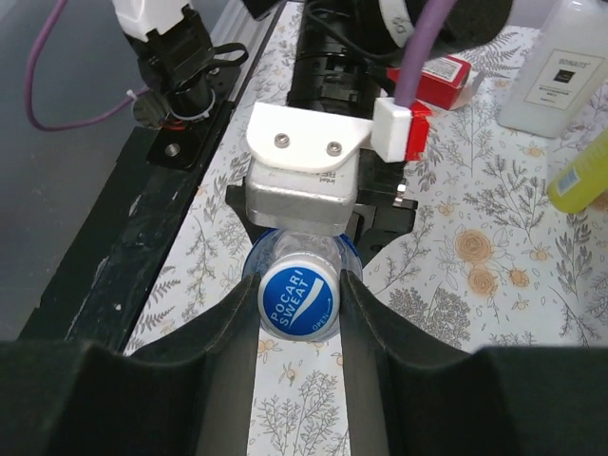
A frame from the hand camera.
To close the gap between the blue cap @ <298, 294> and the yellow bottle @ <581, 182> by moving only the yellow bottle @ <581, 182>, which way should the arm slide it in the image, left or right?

left

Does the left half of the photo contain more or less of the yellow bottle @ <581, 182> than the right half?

less

